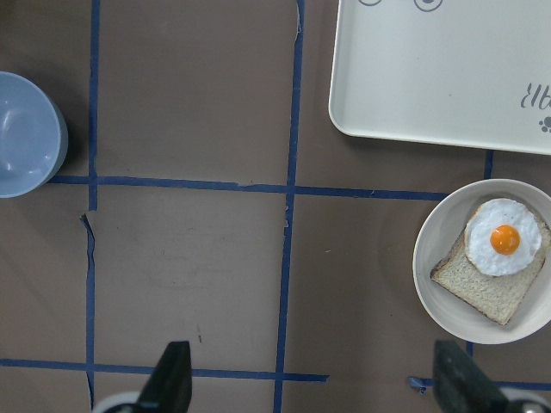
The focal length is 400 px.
What lateral offset do the fingertips have to make up to be aligned with the plate at (444, 224)?
A: 7.4 in to the left
B: 7.4 in to the right
B
The gripper needs to line up with the bread at (496, 296); what side-to-side move does that take?
A: 9.8 in to the left
B: 9.8 in to the right
B
Measure how far the fried egg at (502, 231) is from the gripper's fingertips.
A: 33.9 in
B: 15.5 in
C: 3.2 in
D: 7.1 in
B
Suppose you drive the end effector forward by 5.4 in. Would you still come up short of the bread at (496, 296)?
A: No
B: Yes
B
